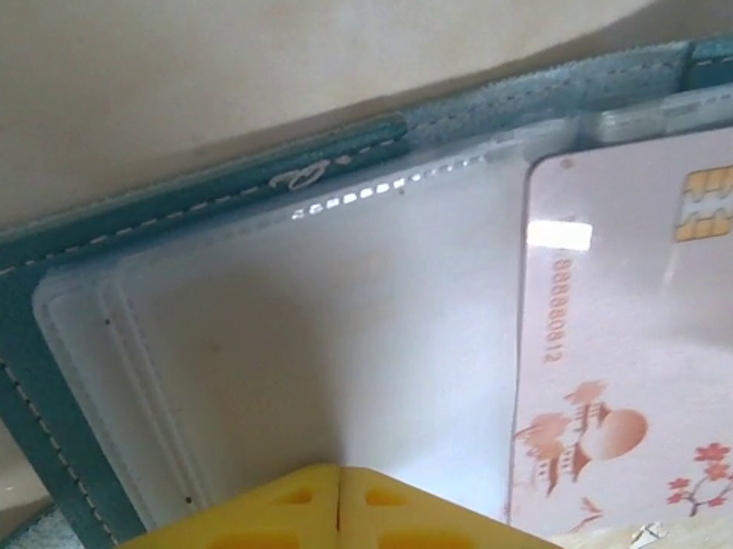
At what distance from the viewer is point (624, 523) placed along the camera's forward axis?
13.0 centimetres

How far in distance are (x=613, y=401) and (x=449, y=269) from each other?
46 mm

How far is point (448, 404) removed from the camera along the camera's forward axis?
3.83 inches

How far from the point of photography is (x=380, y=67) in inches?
2.90

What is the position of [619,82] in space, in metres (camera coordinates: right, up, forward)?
(0.035, 0.026, 0.084)

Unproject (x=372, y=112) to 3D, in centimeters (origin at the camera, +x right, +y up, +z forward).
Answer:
(0.1, 2.0, 7.6)

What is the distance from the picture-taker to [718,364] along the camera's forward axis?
10.6cm

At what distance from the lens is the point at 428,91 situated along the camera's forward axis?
0.08m

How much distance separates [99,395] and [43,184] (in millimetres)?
26

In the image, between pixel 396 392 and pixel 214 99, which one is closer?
pixel 214 99

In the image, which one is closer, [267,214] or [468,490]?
[267,214]

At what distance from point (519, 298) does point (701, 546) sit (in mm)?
168

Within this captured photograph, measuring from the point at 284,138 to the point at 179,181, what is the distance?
1.4 cm

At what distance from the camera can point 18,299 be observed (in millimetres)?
63

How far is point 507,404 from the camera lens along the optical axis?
0.335 feet

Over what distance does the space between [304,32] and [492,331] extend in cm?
5.1

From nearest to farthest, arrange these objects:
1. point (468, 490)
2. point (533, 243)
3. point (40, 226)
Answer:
point (40, 226) < point (533, 243) < point (468, 490)

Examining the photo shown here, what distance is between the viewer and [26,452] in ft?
0.25

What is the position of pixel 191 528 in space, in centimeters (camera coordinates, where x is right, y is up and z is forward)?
(-2.1, -3.0, 6.9)

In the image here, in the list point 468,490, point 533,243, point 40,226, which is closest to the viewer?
point 40,226

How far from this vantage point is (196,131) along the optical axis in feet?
0.22
